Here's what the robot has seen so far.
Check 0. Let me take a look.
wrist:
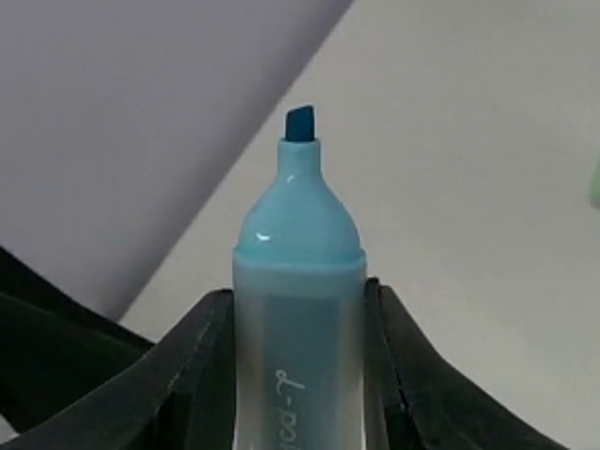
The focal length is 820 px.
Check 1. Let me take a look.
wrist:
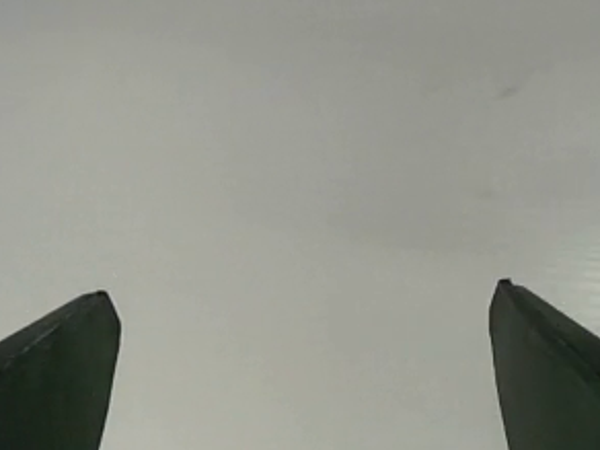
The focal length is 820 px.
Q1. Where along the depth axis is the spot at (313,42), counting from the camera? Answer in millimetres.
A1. 417

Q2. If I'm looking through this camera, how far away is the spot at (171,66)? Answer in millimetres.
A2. 444

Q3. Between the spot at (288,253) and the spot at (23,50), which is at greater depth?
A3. spot at (23,50)

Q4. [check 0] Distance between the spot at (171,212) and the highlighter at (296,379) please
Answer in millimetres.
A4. 555

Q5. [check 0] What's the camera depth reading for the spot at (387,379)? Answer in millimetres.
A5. 100

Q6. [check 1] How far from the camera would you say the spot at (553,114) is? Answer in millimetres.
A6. 362

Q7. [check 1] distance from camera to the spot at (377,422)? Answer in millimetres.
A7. 354

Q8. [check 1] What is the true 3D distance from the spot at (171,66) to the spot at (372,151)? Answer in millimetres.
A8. 129

